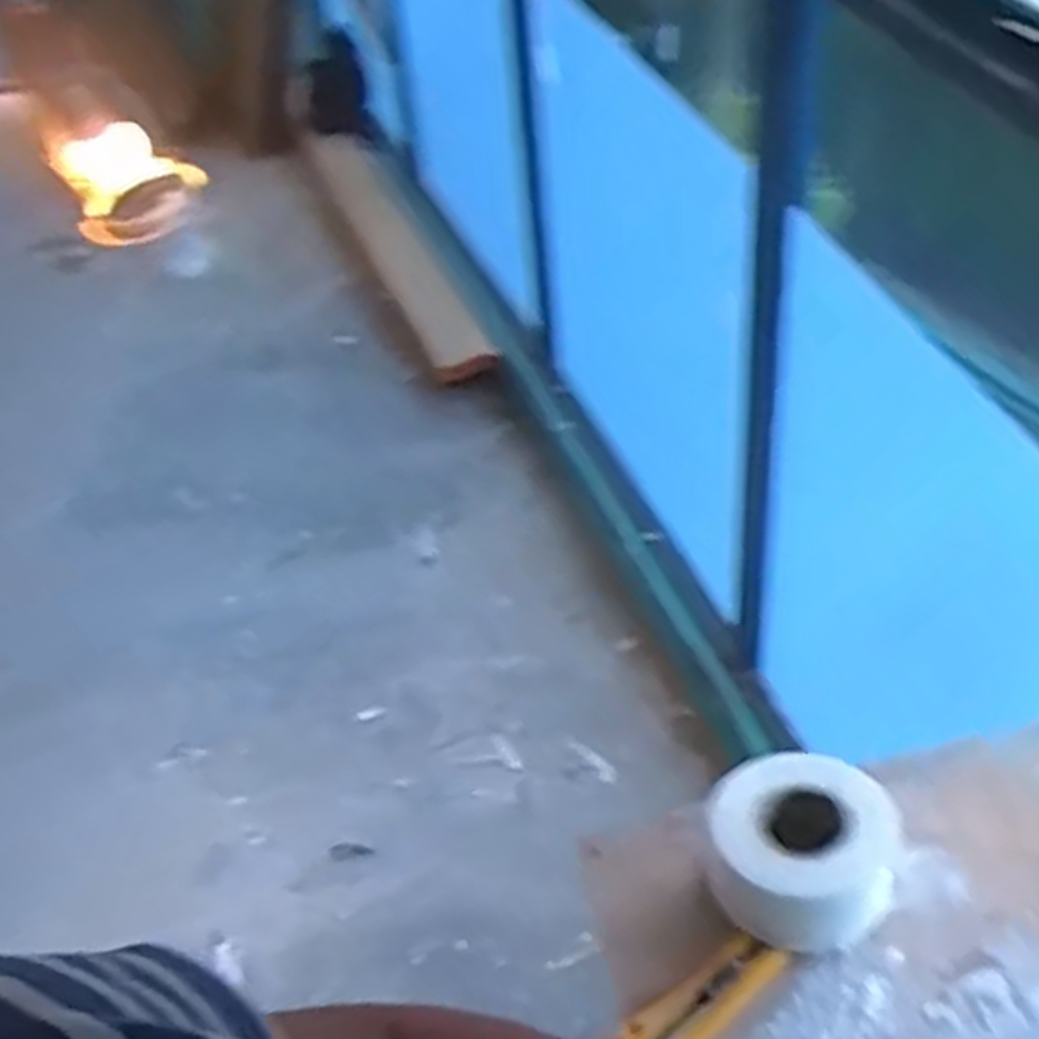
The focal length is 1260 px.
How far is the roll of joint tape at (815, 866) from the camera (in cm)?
76.6
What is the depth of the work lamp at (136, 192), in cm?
159.9
